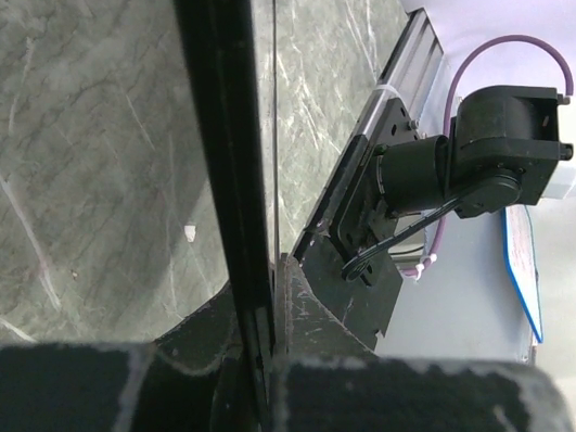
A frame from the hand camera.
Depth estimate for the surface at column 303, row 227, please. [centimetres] Roughly 34.5 centimetres.
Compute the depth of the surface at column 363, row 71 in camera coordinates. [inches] Roughly 17.8 inches.
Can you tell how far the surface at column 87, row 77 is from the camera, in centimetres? Roughly 22.8 centimetres.
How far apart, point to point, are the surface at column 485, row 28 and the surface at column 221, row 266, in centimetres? Roughly 50.8 centimetres.
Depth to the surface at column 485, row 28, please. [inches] Roughly 23.3 inches.
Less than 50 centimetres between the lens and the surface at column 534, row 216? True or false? False.
